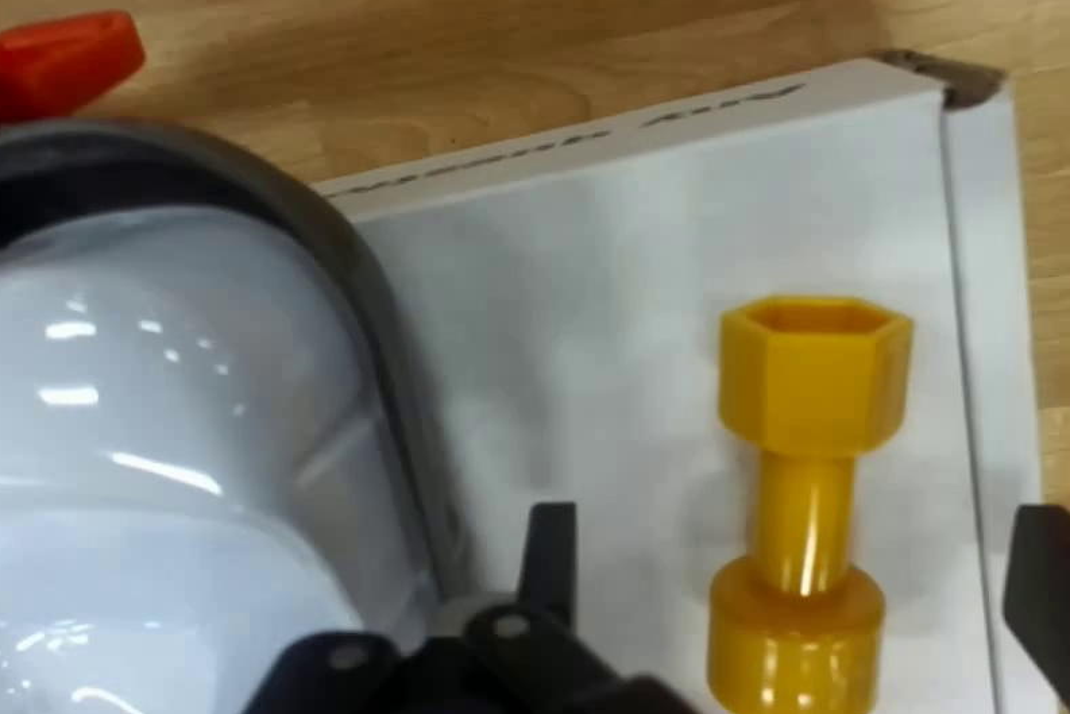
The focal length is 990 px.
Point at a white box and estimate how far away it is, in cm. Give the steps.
Position in the image: (618, 266)
Opposite edges: (450, 455), (1035, 404)
Size in pixels = sqrt((1035 - 450)^2 + (455 - 404)^2) = 587 px
Physical size: about 10.2 cm
Depth = focal length * physical size / size in pixels = 990 * 10.2 / 587 = 17.2 cm
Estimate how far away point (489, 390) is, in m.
0.176
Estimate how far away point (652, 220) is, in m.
0.162
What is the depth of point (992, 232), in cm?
15.5
